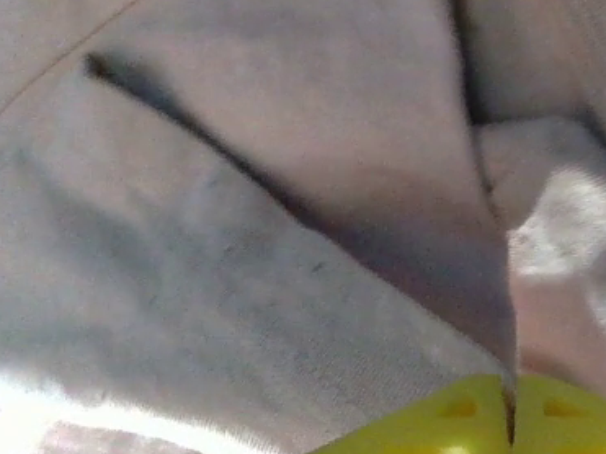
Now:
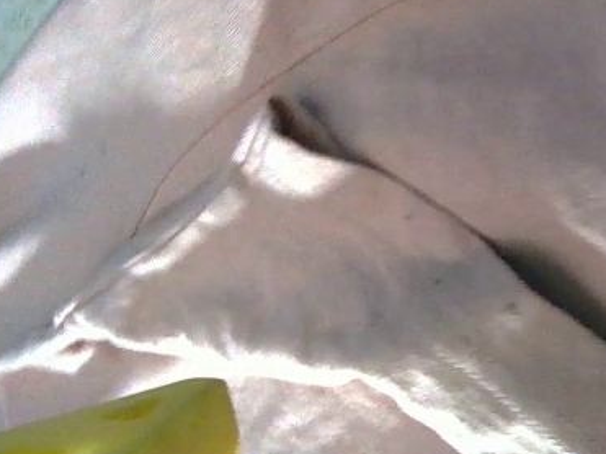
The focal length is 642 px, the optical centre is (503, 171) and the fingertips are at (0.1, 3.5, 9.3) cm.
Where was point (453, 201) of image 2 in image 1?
[276, 158]
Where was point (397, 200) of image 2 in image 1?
[202, 167]
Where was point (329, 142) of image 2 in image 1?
[140, 109]
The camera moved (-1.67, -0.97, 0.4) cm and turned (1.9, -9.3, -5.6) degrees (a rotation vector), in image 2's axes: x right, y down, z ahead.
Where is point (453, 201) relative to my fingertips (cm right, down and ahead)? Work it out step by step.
Match in image 1: (276, 158)
Lens distortion: small
With the camera's turn undone = (276, 158) rotated by (-1.9, 9.3, 5.6) degrees = (389, 163)
Shift in x = 389 - 453 = -64 px
Pixels from centre = 389 - 503 = -114 px
Depth = (focal length * move right - pixels from centre * move ahead) / shift = (642 * (-1.67) - (-114) * 0.4) / (-64) = (-1072.14 - (-45.6)) / (-64) = -1026.54 / (-64) = 16.0 cm
Right of the camera = (x - centre x) * depth / focal length = (453 - 503) * 16.0 / 642 = -1.2 cm
Down from the camera = (y - centre y) * depth / focal length = (201 - 171) * 16.0 / 642 = 0.7 cm
From the fingertips = (right, down, depth) - fingertips = (-1.2, 0.7, 16.0) - (0.1, 3.5, 9.3) = (-1.3, -2.8, 6.7) cm
Would the fingertips close on that exact spot? no
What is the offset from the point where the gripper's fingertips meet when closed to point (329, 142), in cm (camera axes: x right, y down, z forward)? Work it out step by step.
Match in image 1: (140, 109)
Lens distortion: small
With the camera's turn undone = (140, 109) rotated by (-1.9, 9.3, 5.6) degrees = (274, 106)
Shift in x = 274 - 329 = -55 px
Pixels from centre = 274 - 503 = -229 px
Depth = (focal length * move right - pixels from centre * move ahead) / shift = (642 * (-1.67) - (-229) * 0.4) / (-55) = (-1072.14 - (-91.6)) / (-55) = -980.54 / (-55) = 17.8 cm
Right of the camera = (x - centre x) * depth / focal length = (329 - 503) * 17.8 / 642 = -4.8 cm
Down from the camera = (y - centre y) * depth / focal length = (142 - 171) * 17.8 / 642 = -0.8 cm
From the fingertips = (right, down, depth) - fingertips = (-4.8, -0.8, 17.8) - (0.1, 3.5, 9.3) = (-4.9, -4.3, 8.5) cm
Would the fingertips close on that exact spot? no
